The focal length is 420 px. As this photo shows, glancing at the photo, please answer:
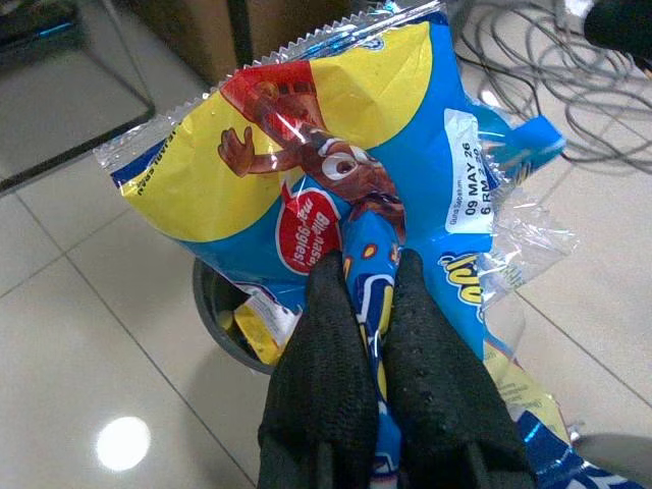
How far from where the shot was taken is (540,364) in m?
0.737

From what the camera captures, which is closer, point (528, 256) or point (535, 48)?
point (528, 256)

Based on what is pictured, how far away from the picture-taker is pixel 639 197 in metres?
0.898

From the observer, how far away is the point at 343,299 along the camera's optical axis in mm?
76

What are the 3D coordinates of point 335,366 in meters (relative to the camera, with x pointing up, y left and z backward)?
(-0.018, -0.001, -0.061)

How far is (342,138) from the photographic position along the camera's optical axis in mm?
95

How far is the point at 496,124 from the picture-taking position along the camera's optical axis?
0.445 ft

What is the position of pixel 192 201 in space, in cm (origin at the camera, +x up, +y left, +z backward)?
(1.0, 3.0, -9.2)

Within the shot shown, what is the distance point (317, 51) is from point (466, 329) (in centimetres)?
7.6

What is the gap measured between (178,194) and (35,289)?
790 mm

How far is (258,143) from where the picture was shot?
0.294ft

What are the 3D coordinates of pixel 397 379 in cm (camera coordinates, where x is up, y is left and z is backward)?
(-2.0, -1.0, -6.0)

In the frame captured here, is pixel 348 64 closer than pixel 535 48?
Yes

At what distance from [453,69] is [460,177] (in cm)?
2.6

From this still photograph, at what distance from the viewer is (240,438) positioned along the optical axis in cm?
65.2

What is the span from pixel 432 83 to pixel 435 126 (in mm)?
10

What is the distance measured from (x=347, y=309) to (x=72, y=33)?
44.94 inches

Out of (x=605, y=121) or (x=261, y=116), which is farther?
(x=605, y=121)

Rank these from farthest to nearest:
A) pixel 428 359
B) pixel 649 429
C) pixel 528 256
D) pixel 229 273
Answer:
pixel 649 429
pixel 528 256
pixel 229 273
pixel 428 359

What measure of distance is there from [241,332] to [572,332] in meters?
0.605

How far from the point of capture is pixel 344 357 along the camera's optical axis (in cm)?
6.2

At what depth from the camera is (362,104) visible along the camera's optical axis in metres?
0.091

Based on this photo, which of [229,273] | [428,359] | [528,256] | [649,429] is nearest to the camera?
[428,359]
